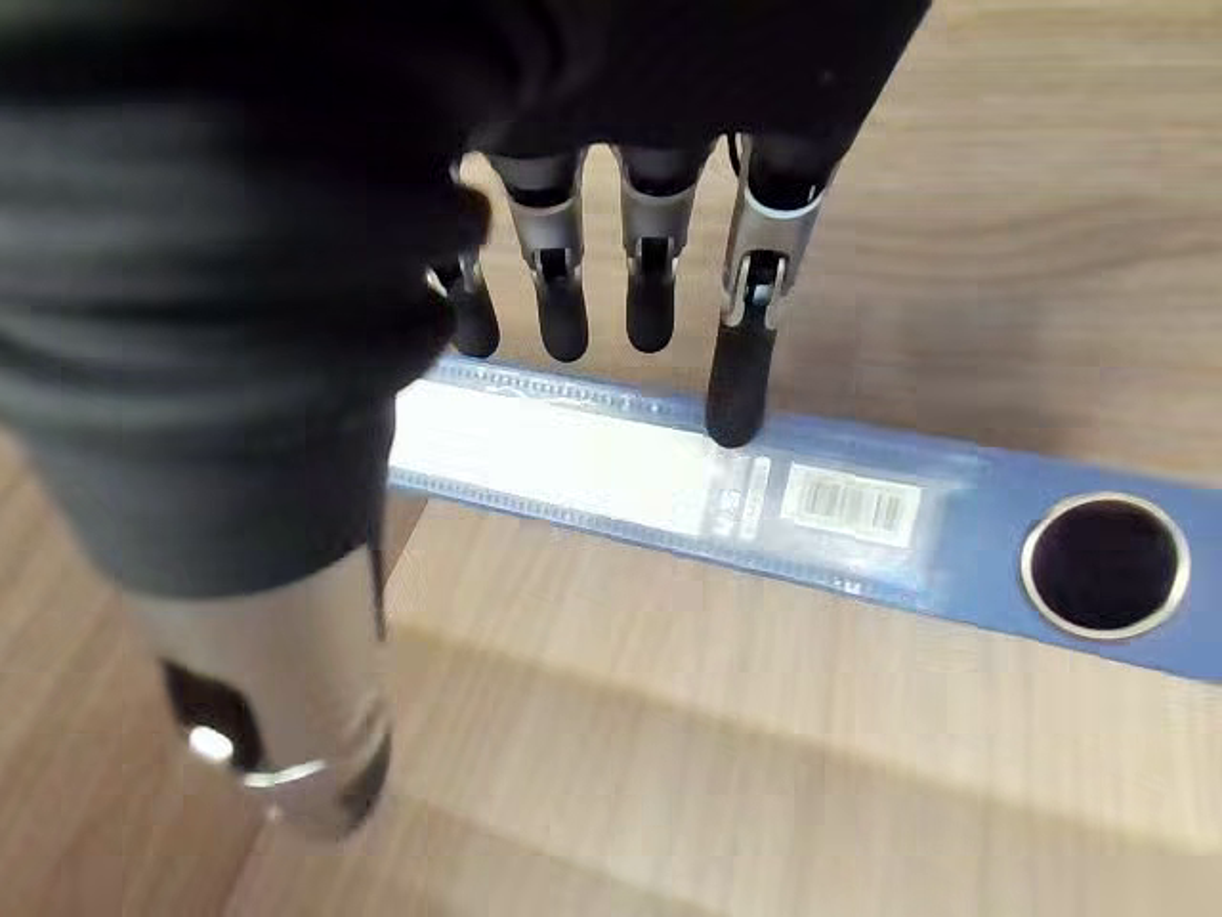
the white label strip near column 875, row 511 real width: 1.5 centimeters
the white label strip near column 875, row 511 observed depth: 14.8 centimeters
